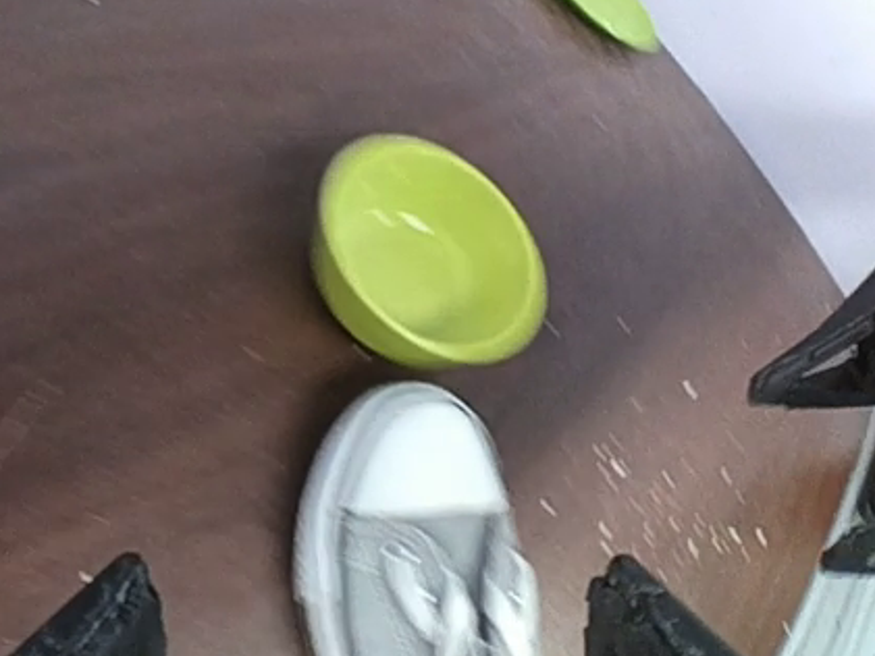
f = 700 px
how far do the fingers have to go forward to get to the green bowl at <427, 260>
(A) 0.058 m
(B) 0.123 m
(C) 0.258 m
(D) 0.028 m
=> C
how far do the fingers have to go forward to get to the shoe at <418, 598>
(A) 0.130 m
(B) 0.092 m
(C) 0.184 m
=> B
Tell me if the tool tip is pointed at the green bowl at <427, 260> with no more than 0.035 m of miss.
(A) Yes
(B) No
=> B
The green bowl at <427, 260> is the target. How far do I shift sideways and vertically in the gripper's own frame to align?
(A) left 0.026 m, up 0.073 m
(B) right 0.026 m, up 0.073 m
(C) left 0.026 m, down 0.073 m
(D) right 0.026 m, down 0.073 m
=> D
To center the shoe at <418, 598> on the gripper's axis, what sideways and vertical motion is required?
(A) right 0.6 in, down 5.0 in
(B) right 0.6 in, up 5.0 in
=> A
